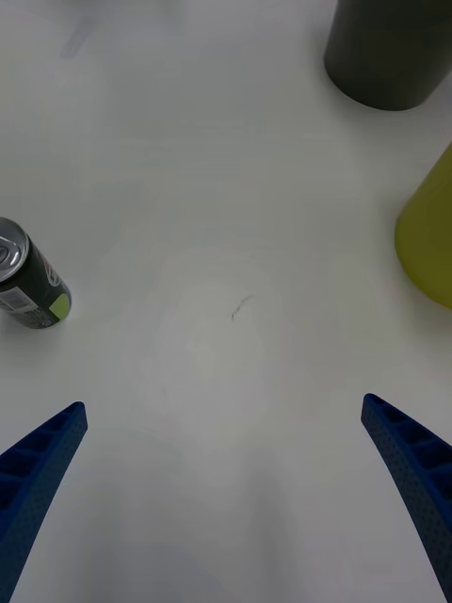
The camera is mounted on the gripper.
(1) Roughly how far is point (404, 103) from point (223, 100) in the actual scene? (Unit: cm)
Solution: 23.1 centimetres
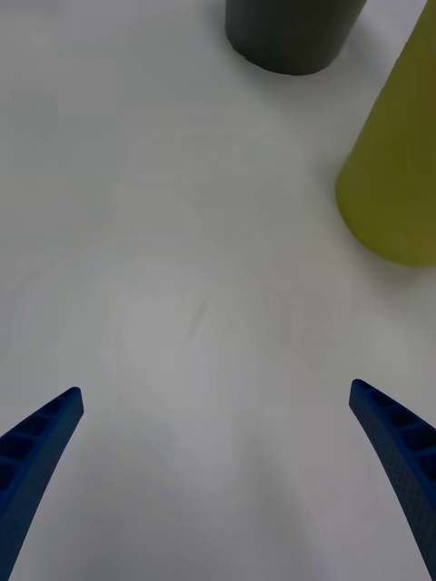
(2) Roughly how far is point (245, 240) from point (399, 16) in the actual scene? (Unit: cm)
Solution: 46.1 centimetres
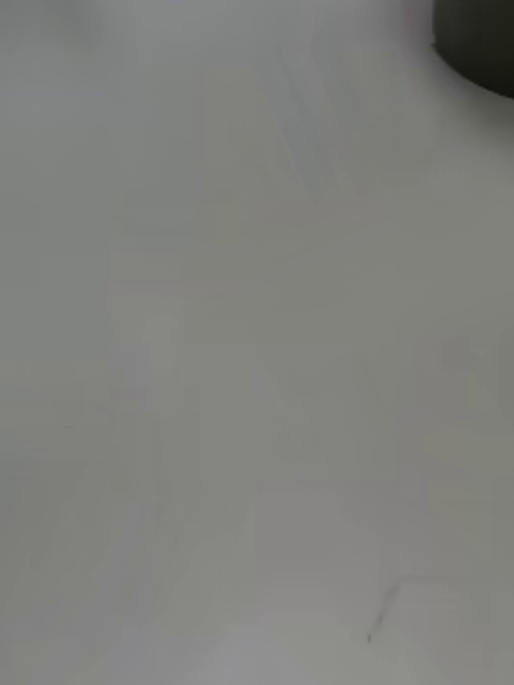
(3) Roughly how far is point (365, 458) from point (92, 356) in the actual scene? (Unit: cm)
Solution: 13.4 centimetres
